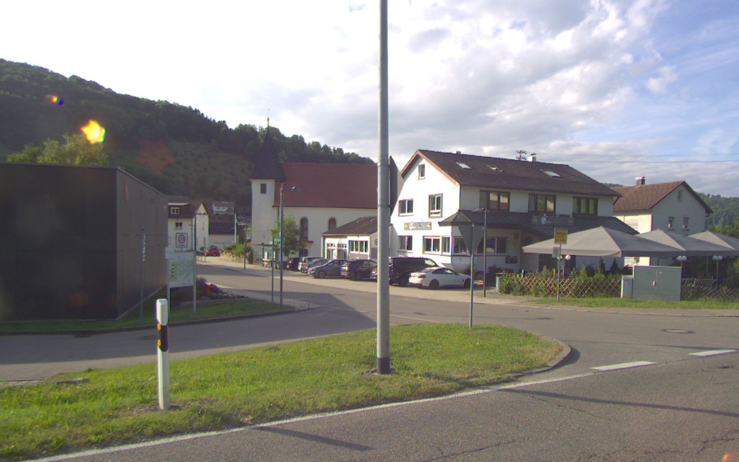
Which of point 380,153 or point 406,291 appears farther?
point 406,291

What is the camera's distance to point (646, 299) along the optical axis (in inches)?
811

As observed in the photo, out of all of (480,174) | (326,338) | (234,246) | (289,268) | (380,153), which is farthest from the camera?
(234,246)

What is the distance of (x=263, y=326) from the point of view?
1468 cm

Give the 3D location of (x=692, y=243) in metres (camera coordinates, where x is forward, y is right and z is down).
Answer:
(29.46, 18.95, 0.73)

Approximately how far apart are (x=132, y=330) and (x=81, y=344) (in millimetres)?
2373

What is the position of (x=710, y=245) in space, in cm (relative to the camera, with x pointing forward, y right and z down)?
(2989, 2029, 86)

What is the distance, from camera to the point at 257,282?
31.9m

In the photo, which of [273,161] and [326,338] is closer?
[326,338]

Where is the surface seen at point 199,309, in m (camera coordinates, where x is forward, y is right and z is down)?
(17.96, -6.52, 2.86)

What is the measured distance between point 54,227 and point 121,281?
3.20 m

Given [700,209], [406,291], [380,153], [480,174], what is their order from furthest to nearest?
1. [700,209]
2. [480,174]
3. [406,291]
4. [380,153]

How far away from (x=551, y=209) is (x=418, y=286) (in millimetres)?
13665

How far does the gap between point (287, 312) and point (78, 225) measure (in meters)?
8.56

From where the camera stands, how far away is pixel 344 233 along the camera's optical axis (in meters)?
48.8

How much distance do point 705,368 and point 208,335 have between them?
1132cm

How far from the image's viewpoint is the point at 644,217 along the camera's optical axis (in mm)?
48749

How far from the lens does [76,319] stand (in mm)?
16663

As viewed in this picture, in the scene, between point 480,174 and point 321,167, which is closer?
point 480,174

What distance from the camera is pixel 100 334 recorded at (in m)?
14.0

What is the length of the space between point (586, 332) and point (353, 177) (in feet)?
196

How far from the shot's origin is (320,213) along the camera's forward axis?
67.0 m

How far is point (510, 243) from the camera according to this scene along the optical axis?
124 ft
